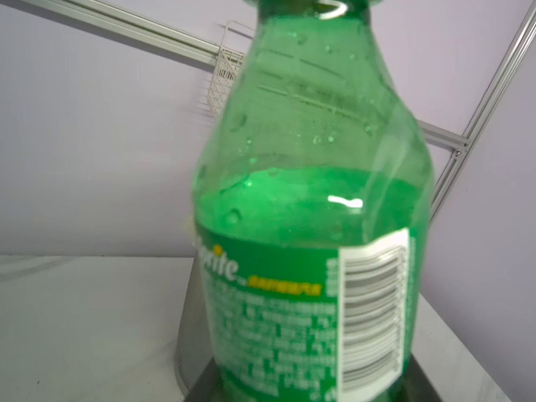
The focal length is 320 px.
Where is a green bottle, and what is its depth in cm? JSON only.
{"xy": [349, 271], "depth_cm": 5.7}
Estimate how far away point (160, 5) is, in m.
0.475
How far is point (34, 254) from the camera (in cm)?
55.9
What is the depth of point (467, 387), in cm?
65.7
